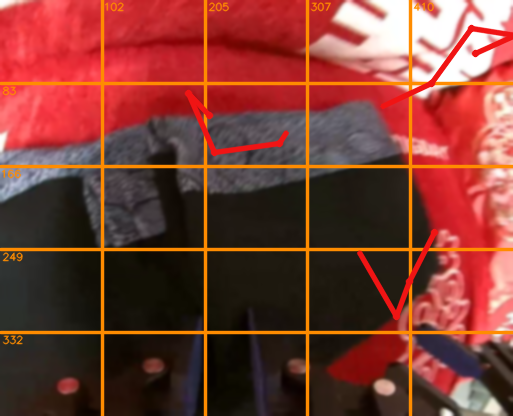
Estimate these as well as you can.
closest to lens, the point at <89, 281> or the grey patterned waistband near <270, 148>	the point at <89, 281>
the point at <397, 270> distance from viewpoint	21.2cm
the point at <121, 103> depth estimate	19.3cm
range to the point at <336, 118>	23.7cm
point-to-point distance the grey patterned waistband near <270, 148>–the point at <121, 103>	12.2cm
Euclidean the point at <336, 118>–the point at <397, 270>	14.2cm
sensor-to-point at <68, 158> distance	15.9cm
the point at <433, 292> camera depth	27.0cm
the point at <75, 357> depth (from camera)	11.8cm
